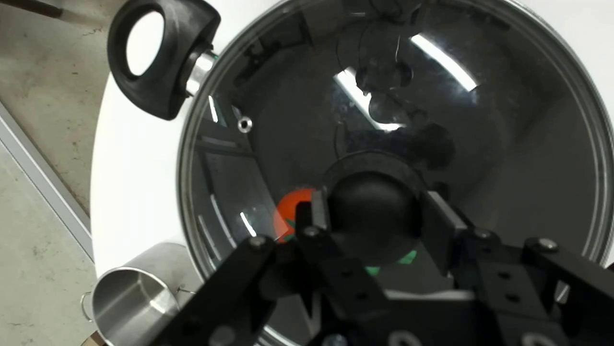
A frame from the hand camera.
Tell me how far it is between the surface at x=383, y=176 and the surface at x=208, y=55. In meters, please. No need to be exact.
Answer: 0.13 metres
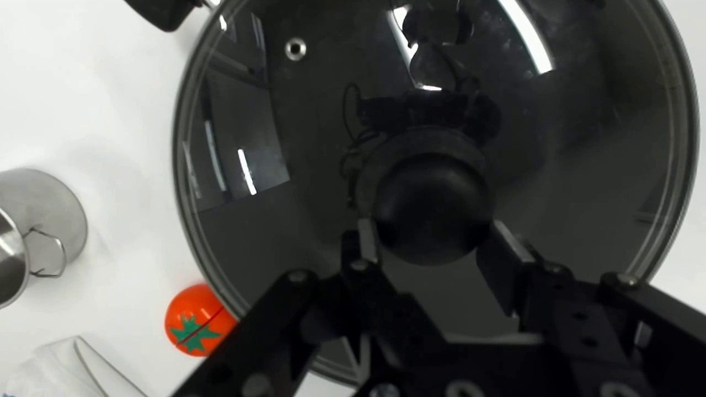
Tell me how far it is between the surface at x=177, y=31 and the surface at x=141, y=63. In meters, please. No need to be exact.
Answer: 0.04 metres
